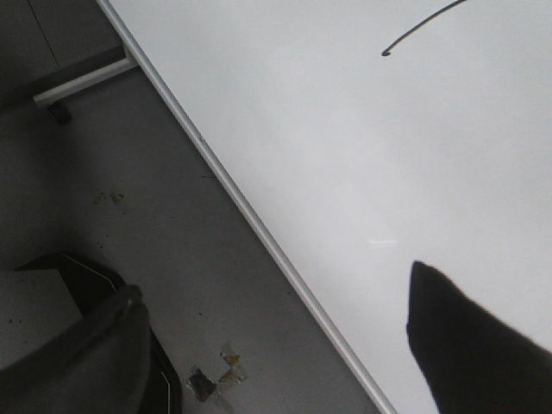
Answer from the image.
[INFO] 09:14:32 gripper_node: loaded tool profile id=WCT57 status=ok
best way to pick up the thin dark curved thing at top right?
pinch gently across its thin width
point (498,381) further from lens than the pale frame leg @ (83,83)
No
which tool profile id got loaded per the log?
WCT57
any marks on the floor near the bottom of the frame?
Yes, there are irregular dark and brownish patches on it.
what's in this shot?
A wrist-camera view of a smooth white surface with a thin dark curved piece on it, a grey floor beside it, and black gripper fingers at the bottom.
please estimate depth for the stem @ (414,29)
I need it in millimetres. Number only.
339
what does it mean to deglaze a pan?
loosen browned bits with liquid
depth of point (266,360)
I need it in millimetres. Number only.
1007
